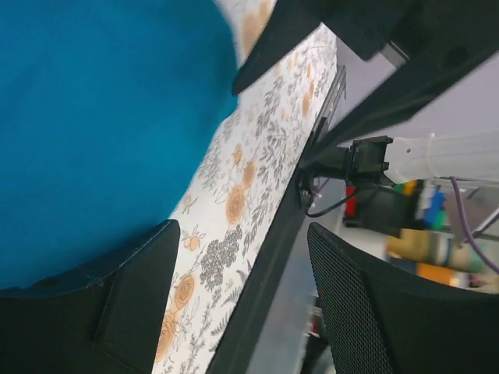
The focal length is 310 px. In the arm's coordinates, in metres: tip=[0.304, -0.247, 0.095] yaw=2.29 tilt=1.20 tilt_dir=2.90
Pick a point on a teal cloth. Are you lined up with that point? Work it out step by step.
Teal cloth: at (117, 99)
Spot straight below the gripper: (148, 207)
Offset right in the image ≈ -0.013 m
Offset up in the image ≈ 0.059 m
Image right, in the arm's axes = (cos(yaw), sin(yaw)) = (cos(2.29), sin(2.29)) = (-0.659, 0.752)
Image up, in the arm's axes = (-sin(yaw), cos(yaw)) = (-0.752, -0.659)
Move = offset right · image right + offset up · image up = -0.013 · (-0.659, 0.752) + 0.059 · (-0.752, -0.659) = (-0.036, -0.049) m
Goal = tip + move = (0.304, -0.247) + (-0.036, -0.049) = (0.268, -0.296) m
Distance to move = √((-0.036)² + (-0.049)²) = 0.061 m
Lined up (within 0.02 m)? 0.061 ≥ 0.02, so no
